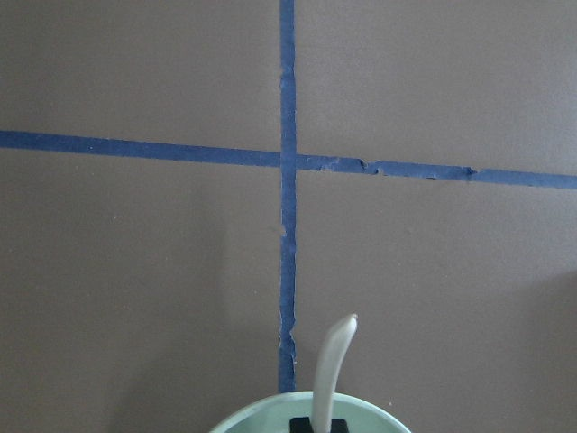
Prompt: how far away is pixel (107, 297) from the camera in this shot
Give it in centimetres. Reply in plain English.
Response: The depth of pixel (107, 297) is 22.6 centimetres.

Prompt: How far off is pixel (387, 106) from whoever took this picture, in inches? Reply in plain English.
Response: Seen from the camera, pixel (387, 106) lies at a depth of 11.2 inches.

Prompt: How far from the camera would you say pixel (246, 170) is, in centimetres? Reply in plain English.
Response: From the lens, pixel (246, 170) is about 25.5 centimetres away.

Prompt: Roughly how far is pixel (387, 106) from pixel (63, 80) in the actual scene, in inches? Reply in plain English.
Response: Pixel (387, 106) and pixel (63, 80) are 7.9 inches apart.

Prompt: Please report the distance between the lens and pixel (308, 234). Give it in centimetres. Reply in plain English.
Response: Looking through the camera, pixel (308, 234) is about 25.6 centimetres away.

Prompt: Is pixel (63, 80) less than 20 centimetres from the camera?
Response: no

